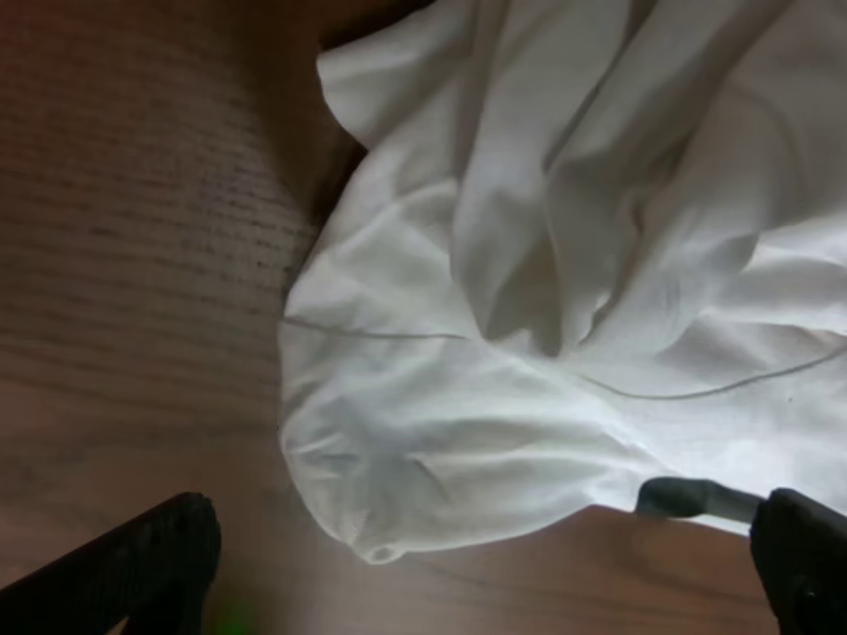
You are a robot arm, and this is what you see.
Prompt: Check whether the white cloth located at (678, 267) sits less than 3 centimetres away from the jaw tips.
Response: No.

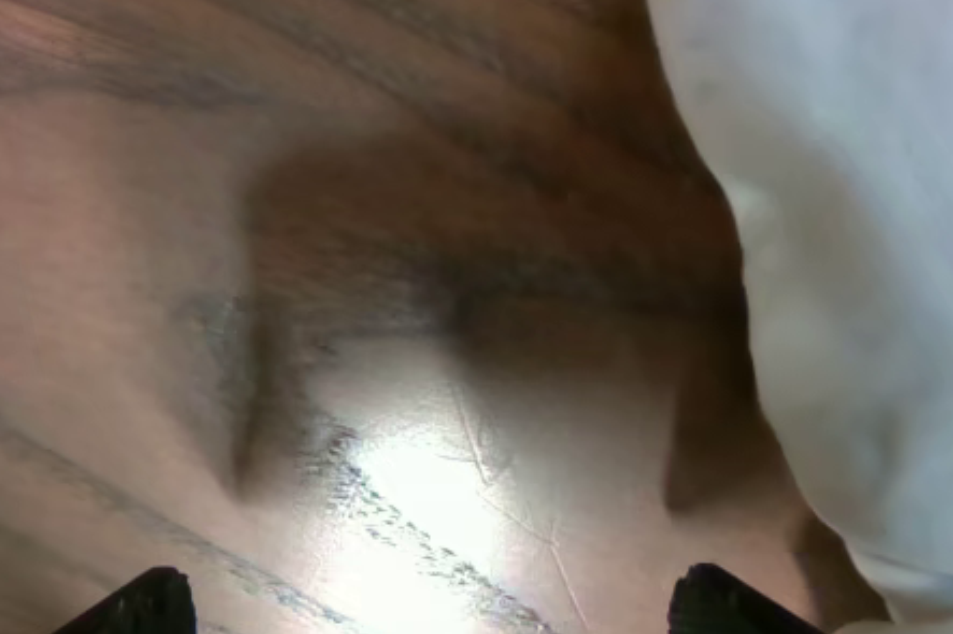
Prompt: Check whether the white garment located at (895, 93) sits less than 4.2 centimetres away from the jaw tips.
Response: No.

